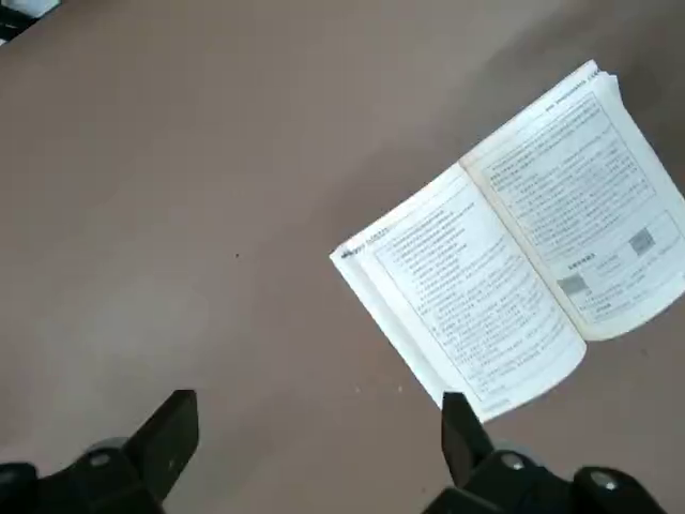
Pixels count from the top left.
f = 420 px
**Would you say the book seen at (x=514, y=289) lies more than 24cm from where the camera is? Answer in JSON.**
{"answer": true}

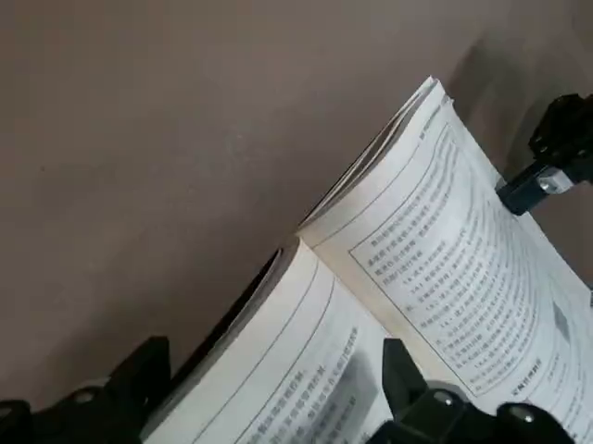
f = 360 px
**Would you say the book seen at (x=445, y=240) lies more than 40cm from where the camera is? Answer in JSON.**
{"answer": false}

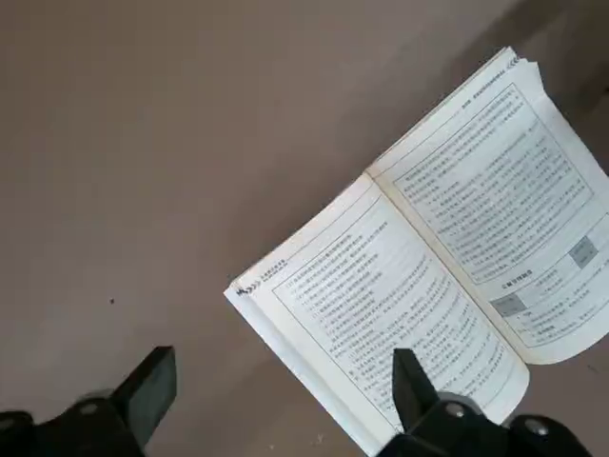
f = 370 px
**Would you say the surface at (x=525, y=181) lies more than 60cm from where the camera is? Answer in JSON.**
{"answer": false}

